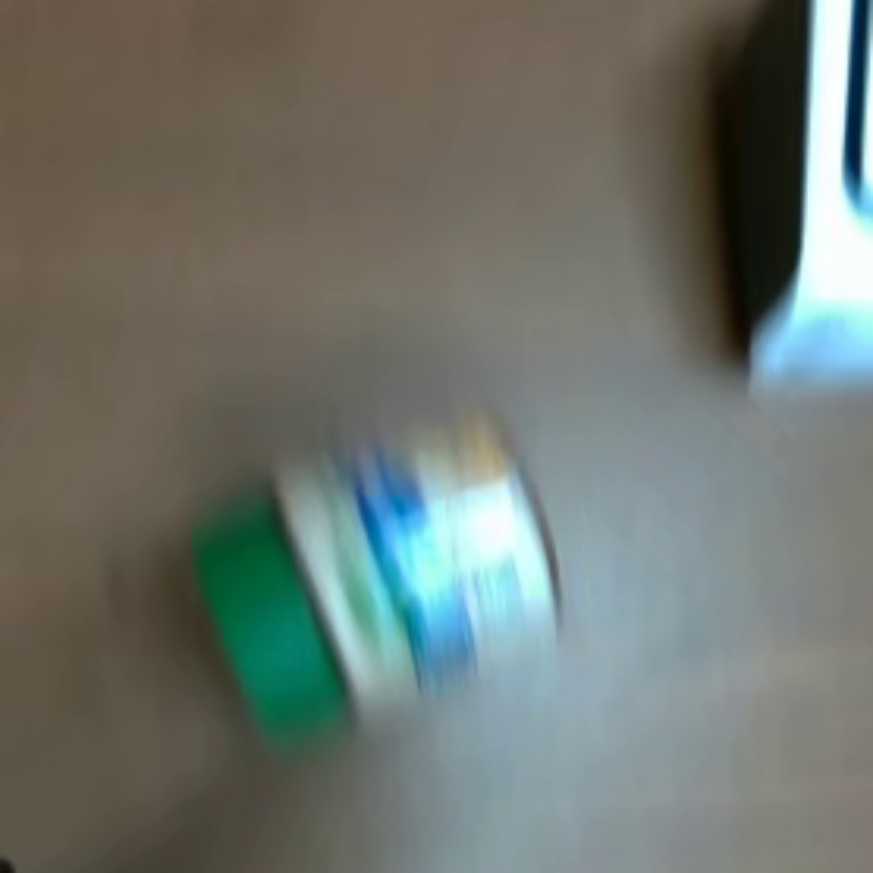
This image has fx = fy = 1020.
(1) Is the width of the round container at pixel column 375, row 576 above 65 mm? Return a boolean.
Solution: True
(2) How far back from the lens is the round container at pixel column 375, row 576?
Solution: 251 mm
